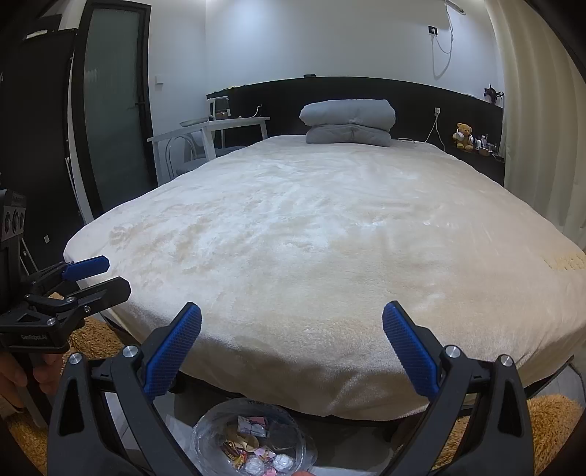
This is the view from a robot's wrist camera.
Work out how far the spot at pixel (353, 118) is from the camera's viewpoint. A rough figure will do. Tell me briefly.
The range from the camera to the spot at pixel (353, 118) is 134 centimeters.
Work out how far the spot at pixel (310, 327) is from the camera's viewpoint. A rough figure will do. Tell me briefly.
The range from the camera to the spot at pixel (310, 327) is 23 centimeters.
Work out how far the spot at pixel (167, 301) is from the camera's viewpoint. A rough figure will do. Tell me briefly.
The range from the camera to the spot at pixel (167, 301) is 27 centimeters.
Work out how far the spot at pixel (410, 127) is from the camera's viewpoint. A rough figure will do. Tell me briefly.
The range from the camera to the spot at pixel (410, 127) is 158 centimeters.
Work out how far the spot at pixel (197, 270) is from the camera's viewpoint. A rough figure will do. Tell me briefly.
The range from the camera to the spot at pixel (197, 270) is 31 centimeters.
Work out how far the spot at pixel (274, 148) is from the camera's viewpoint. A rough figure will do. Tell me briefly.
The range from the camera to the spot at pixel (274, 148) is 130 centimeters.
